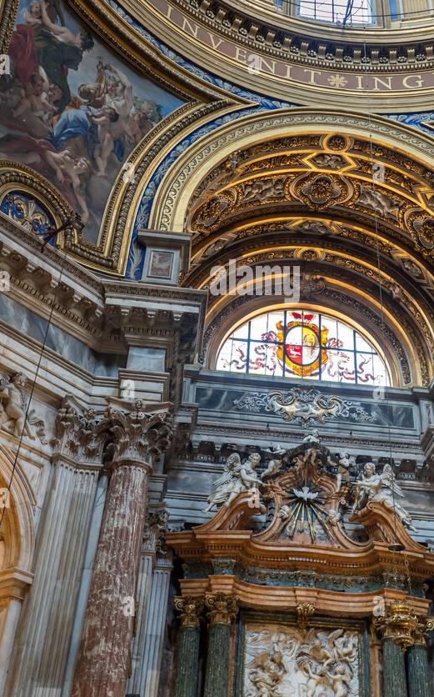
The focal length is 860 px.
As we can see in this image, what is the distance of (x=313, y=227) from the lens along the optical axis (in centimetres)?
1900

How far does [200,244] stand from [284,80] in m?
3.77

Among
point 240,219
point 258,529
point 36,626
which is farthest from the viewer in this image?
point 240,219

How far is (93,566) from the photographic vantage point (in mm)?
11217

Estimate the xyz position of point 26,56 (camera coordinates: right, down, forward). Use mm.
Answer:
(-3004, -4605, 13482)

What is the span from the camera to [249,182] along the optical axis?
17.3m

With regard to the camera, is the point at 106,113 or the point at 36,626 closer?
the point at 36,626

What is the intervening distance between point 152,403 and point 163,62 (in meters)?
6.82

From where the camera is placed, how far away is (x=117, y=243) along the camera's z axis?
1424 cm

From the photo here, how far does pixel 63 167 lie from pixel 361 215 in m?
7.24

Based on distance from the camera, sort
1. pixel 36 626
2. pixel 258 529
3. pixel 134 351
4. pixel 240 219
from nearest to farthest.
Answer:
pixel 36 626 < pixel 134 351 < pixel 258 529 < pixel 240 219

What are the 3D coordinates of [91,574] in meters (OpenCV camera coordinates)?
(-1.62, 2.92, 11.23)

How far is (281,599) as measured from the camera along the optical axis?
48.7ft

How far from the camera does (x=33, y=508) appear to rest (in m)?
11.4

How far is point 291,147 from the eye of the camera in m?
16.8

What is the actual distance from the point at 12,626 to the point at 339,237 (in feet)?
38.1

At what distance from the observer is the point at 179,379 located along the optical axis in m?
14.4

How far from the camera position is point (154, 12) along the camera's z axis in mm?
15857

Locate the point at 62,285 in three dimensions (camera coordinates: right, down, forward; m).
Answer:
(-2.25, -0.92, 12.51)

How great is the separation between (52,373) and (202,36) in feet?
26.6

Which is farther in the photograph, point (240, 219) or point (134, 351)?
point (240, 219)

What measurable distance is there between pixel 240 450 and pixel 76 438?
15.9 feet

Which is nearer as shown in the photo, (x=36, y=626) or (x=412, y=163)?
(x=36, y=626)
